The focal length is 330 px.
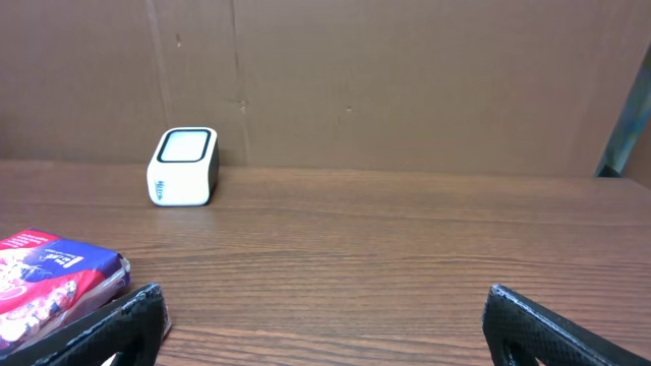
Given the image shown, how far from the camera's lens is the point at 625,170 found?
62.2 cm

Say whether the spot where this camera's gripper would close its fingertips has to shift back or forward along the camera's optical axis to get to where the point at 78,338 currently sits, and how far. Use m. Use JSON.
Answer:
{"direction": "back", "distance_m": 0.031}

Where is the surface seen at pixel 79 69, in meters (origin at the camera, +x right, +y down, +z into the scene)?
(-0.437, -0.202, 0.588)

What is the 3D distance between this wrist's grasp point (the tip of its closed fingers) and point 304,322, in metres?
0.24

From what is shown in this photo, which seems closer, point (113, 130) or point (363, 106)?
point (363, 106)

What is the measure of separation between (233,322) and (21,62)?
2.092 ft

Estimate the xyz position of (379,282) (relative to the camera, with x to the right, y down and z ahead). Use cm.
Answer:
(6.3, 11.0, 36.2)

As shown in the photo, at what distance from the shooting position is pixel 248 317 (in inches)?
12.45

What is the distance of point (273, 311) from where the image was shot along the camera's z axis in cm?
32.3

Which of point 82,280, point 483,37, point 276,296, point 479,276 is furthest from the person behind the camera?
point 483,37

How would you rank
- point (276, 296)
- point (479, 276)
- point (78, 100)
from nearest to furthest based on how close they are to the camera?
point (276, 296) < point (479, 276) < point (78, 100)

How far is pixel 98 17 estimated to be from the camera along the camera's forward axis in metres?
0.55

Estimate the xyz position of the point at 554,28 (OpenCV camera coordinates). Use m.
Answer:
(0.368, -0.242, 0.518)

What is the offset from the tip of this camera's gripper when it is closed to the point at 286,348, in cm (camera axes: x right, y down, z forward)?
(-3.1, 11.1, 19.2)

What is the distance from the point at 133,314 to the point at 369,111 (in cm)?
55.3

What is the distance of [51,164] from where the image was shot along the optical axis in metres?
0.64

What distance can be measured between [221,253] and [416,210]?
0.29 m

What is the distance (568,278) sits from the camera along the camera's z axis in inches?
14.68

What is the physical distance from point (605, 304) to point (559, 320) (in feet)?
1.23

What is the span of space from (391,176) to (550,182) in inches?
11.53

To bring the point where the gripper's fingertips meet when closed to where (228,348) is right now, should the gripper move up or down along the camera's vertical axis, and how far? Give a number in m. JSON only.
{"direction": "down", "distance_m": 0.110}

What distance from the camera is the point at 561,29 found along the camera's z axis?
51.8 centimetres

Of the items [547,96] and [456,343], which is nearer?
[456,343]

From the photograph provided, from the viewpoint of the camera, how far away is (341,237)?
1.434ft

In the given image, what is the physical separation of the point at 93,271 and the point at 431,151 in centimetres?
54.2

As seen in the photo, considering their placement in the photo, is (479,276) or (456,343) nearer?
(456,343)

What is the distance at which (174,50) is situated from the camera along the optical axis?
0.56 metres
